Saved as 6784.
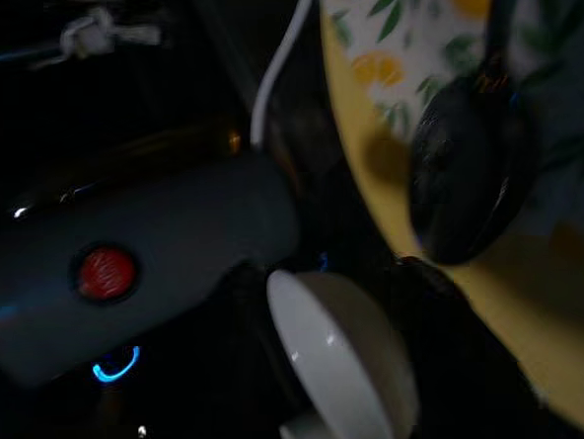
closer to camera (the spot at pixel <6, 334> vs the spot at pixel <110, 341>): the spot at pixel <6, 334>
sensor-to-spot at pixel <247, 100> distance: 41 centimeters
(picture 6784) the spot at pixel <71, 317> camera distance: 30 centimeters
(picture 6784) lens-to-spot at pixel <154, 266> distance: 32 centimeters
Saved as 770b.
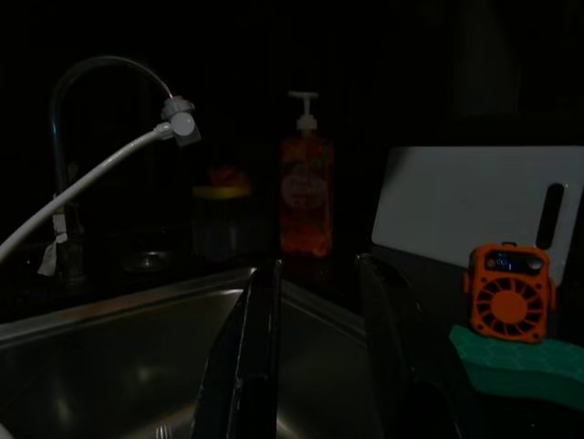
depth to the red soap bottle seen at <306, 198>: 63 centimeters
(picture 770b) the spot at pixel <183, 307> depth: 55 centimeters
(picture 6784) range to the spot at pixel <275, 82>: 39 centimeters
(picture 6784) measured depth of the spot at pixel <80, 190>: 38 centimeters
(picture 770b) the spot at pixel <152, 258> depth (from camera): 60 centimeters
